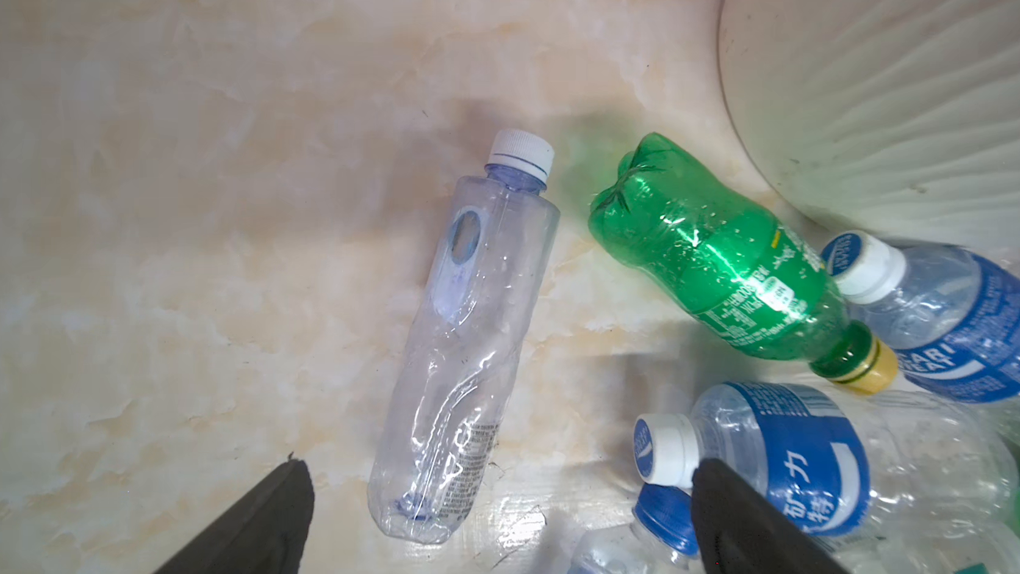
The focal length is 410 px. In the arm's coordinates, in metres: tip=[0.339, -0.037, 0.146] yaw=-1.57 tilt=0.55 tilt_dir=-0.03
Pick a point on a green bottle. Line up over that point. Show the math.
Green bottle: pixel (723, 279)
Where the gripper would land: (489, 388)
Offset right in the picture ≈ 0.105 m
Offset up in the picture ≈ 0.048 m
Picture right, in the arm's axes = (cos(yaw), sin(yaw)) = (cos(-1.57), sin(-1.57)) = (0.001, -1.000)
Picture up, in the arm's axes = (-sin(yaw), cos(yaw)) = (1.000, 0.001)
Move = offset right × picture right + offset up × picture up = 0.105 × (0.001, -1.000) + 0.048 × (1.000, 0.001) = (0.048, -0.105) m
New position = tip + move = (0.339, -0.037) + (0.048, -0.105) = (0.387, -0.142) m
Distance to move = √(0.048² + (-0.105)²) = 0.115 m
Lined up before moving (within 0.02 m)? 0.115 ≥ 0.02, so no
